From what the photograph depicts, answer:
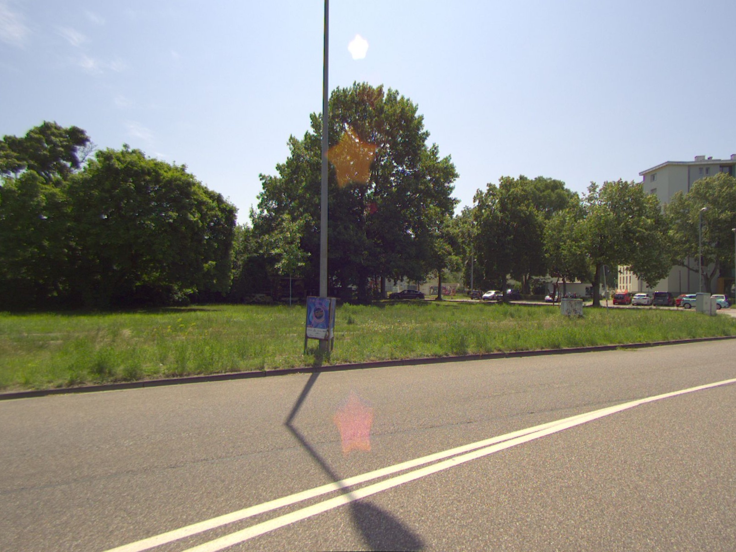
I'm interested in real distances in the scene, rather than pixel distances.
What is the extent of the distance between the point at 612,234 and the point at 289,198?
31413 mm

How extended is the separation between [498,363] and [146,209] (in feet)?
74.7

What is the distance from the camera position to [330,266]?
43.2 m

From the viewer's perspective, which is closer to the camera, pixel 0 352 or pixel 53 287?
pixel 0 352

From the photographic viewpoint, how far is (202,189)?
32503 millimetres

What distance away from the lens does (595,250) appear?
40286mm

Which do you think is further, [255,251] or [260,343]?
[255,251]

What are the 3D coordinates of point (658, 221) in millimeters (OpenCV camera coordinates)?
(26071, -4669, 40450)

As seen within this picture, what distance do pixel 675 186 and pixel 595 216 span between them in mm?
54585

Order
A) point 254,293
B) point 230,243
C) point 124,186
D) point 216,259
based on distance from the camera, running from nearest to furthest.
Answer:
point 124,186 < point 216,259 < point 230,243 < point 254,293

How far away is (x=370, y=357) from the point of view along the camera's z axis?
9603 millimetres

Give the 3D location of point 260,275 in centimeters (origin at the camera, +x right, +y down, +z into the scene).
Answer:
(-1029, -3, 4352)

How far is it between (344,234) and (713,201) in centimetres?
5737

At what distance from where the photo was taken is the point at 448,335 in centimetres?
1099

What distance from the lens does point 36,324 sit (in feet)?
47.9

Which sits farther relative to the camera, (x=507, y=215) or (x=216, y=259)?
(x=507, y=215)

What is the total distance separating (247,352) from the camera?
9.18 m

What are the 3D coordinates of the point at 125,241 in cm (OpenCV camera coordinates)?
(-1561, -210, 2926)

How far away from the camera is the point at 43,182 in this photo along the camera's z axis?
24.9 m

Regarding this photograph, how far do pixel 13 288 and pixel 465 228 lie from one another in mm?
40903

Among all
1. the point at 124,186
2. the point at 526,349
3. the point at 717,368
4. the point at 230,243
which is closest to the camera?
the point at 717,368

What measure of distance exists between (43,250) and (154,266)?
301 inches

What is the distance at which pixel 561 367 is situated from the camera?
9.05 metres
